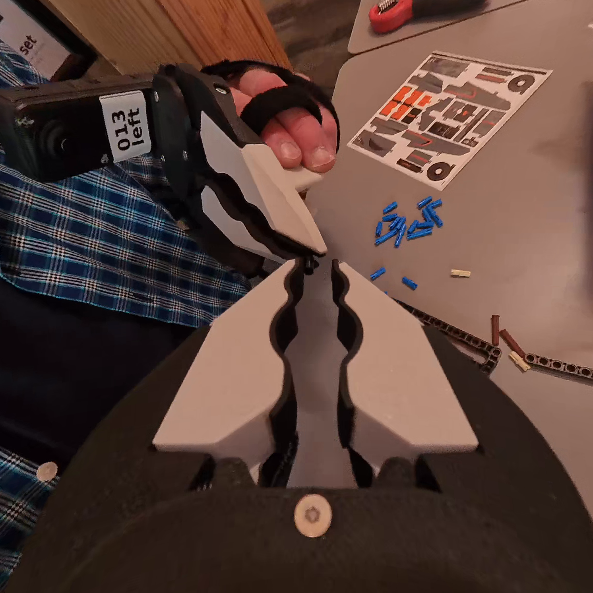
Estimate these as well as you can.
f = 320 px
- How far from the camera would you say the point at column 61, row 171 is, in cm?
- Depth: 18.9cm.
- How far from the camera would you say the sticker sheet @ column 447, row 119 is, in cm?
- Depth: 34.6cm.
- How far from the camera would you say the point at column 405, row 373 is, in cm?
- Depth: 7.7cm.
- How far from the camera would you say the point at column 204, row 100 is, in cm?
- Depth: 17.0cm.
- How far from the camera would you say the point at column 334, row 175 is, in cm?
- Depth: 39.8cm.
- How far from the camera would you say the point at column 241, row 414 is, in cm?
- Depth: 7.0cm.
